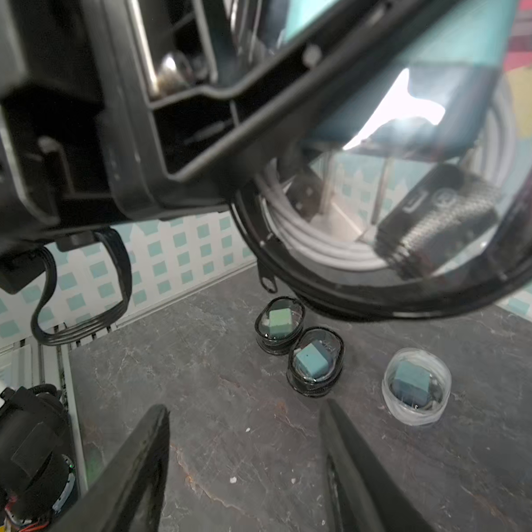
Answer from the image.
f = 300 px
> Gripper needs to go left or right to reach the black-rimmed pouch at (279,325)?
right
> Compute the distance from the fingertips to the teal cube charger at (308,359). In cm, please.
39.4
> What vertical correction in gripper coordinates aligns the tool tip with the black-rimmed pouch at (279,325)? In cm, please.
24.1 down
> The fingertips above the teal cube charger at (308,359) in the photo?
no
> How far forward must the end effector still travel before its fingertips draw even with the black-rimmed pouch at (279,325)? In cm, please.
35.3
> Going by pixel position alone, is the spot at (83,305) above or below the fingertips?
above
